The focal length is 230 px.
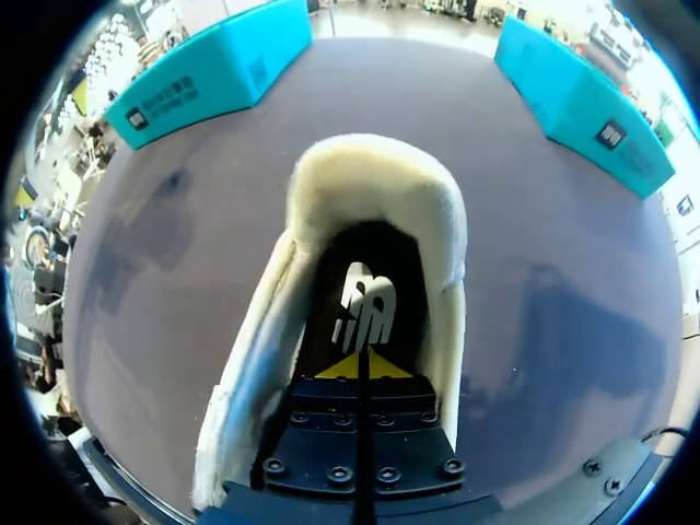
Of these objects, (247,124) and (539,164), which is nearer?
(539,164)

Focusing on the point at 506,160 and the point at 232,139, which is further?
the point at 232,139

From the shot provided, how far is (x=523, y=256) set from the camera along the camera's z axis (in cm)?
16.0

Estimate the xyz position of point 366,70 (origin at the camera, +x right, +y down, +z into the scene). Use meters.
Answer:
(0.002, -0.294, 0.247)

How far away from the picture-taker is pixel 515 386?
0.430 ft

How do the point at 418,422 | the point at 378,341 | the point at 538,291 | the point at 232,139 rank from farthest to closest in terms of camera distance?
the point at 232,139
the point at 538,291
the point at 378,341
the point at 418,422

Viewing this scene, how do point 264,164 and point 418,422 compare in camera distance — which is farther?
point 264,164

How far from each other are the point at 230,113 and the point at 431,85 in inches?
11.24

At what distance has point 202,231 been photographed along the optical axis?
17.5 centimetres

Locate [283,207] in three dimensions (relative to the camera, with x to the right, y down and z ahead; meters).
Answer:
(-0.067, -0.051, 0.177)

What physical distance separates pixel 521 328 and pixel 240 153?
31.4 centimetres

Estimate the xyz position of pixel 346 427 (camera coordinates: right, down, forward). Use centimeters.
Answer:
(-0.6, 5.2, 6.2)

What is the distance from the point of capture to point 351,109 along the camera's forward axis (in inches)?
8.41

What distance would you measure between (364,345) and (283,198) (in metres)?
0.135

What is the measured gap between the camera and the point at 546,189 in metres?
0.180

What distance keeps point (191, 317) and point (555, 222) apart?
1.143 feet

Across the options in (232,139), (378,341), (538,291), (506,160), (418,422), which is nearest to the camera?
(418,422)

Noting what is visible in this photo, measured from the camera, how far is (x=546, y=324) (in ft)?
0.469

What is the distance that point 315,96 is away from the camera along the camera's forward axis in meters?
0.226

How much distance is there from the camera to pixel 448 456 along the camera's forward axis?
46 mm

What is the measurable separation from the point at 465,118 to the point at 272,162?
0.219 metres

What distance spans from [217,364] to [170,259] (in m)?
0.119

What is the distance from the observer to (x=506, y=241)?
0.164 meters
